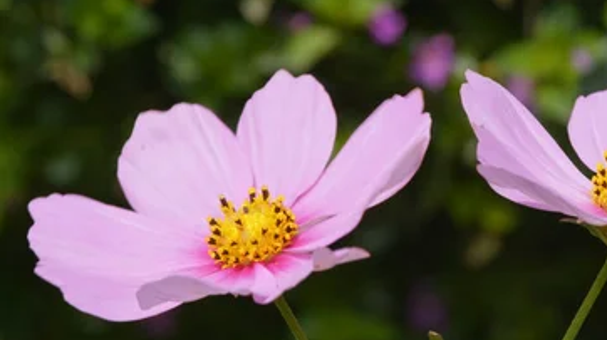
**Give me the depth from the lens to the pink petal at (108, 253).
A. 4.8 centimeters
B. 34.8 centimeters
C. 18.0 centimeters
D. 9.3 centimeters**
B

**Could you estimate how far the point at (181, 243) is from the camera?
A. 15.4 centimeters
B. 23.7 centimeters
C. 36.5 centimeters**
C

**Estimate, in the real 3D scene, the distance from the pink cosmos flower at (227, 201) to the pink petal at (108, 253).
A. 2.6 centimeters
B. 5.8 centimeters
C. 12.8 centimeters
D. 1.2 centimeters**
A

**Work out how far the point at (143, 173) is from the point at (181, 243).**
1.5 centimeters

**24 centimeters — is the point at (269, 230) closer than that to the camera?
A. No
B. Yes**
A

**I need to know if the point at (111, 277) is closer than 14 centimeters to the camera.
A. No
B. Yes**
A

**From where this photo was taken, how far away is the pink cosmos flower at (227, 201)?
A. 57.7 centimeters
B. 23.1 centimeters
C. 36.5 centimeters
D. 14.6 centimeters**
C

